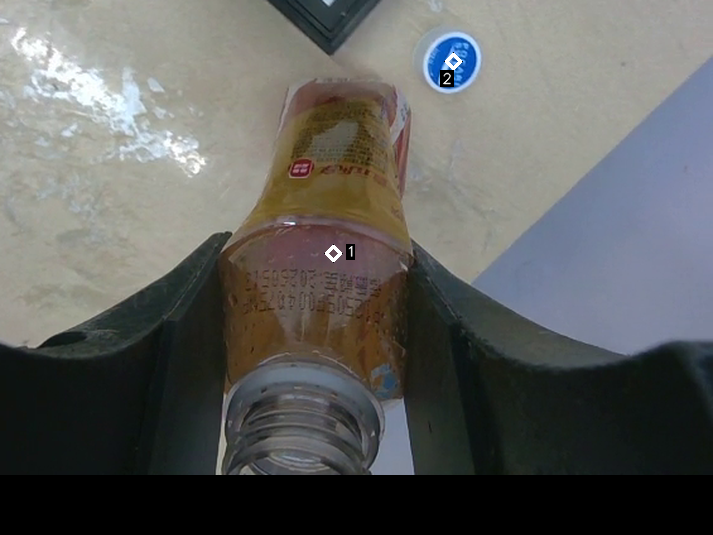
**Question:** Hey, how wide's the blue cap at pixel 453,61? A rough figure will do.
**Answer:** 1 inch

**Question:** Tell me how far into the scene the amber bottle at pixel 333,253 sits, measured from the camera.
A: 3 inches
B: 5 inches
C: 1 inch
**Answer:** B

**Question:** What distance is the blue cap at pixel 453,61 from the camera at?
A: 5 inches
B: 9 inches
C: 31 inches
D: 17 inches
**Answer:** B

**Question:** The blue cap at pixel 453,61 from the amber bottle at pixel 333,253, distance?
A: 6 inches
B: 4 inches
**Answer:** A

